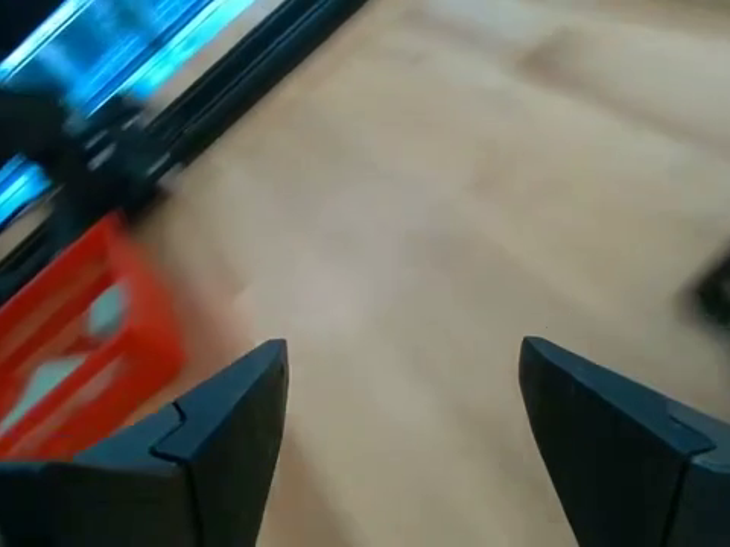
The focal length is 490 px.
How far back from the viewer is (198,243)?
364mm

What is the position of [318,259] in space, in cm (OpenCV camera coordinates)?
(-2.8, -0.9, 29.9)

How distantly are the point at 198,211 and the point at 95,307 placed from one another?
0.109 metres

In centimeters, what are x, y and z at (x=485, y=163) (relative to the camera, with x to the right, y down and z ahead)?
(6.8, -6.2, 27.6)

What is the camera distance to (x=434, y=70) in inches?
13.38

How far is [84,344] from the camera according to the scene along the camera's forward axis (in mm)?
349

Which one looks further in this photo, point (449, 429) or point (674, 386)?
point (449, 429)

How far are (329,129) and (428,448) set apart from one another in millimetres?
241

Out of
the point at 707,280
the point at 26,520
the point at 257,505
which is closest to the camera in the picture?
the point at 26,520

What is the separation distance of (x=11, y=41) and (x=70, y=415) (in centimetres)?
60.6

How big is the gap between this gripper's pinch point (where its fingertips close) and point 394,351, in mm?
134

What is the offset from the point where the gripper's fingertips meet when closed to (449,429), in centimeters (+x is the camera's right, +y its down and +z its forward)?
(2.6, 4.8, 10.1)

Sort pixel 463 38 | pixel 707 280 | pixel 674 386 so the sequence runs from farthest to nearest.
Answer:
pixel 463 38 → pixel 674 386 → pixel 707 280

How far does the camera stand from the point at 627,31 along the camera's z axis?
0.277 metres

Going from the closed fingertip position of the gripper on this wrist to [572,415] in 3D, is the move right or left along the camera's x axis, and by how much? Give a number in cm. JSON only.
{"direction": "right", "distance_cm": 2.5}

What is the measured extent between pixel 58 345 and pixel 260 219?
0.173 m

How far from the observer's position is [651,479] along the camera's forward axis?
0.209 ft

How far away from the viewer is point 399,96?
1.126 ft

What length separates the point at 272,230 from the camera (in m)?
0.332

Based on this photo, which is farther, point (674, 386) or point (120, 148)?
point (120, 148)

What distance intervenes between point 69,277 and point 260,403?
31.0 centimetres

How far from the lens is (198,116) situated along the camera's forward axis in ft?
1.416

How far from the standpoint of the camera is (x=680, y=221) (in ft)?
0.689

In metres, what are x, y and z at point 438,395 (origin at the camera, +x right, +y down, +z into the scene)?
(0.033, 0.055, 0.220)

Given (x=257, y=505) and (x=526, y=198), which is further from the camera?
(x=526, y=198)

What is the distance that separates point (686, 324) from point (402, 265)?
13.2 centimetres

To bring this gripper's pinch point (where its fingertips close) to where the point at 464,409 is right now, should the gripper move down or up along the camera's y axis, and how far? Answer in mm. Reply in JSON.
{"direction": "down", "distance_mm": 40}
